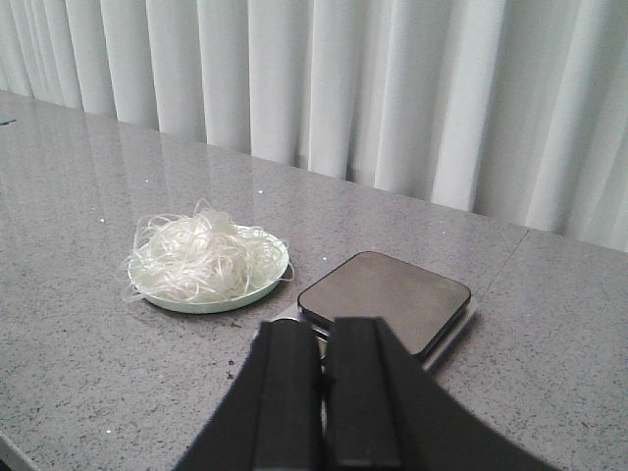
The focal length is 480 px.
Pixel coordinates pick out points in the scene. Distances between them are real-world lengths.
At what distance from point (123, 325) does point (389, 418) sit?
467 millimetres

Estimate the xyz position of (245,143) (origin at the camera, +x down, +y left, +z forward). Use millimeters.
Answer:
(-173, 140, 1041)

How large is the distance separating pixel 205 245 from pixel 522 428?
0.336 metres

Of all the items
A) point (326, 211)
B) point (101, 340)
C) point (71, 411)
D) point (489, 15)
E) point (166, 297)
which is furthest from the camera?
point (326, 211)

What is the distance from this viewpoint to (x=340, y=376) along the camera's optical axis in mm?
89

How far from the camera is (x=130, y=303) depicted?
20.74 inches

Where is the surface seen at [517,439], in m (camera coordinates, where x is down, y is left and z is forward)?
(0.168, -0.162, 0.382)

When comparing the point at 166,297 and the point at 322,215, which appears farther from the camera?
the point at 322,215

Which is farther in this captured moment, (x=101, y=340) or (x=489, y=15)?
(x=489, y=15)

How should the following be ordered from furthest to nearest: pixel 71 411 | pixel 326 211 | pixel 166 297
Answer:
pixel 326 211 > pixel 166 297 > pixel 71 411

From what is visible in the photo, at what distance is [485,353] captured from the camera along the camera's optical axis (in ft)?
1.545

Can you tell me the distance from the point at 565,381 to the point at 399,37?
52.6 centimetres

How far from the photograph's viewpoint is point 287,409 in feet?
0.256

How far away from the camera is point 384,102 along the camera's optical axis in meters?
0.785

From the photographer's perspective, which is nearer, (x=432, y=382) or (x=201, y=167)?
(x=432, y=382)

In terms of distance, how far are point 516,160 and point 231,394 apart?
74.6cm

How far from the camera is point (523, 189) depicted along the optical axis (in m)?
0.743

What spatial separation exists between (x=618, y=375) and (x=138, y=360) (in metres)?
0.442

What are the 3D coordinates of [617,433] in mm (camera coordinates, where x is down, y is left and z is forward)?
(167, -246, 389)

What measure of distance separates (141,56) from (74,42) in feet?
0.622

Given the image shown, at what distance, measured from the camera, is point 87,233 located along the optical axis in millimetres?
673

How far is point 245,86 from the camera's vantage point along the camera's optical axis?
984 mm

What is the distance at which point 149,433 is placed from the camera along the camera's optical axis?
1.233ft
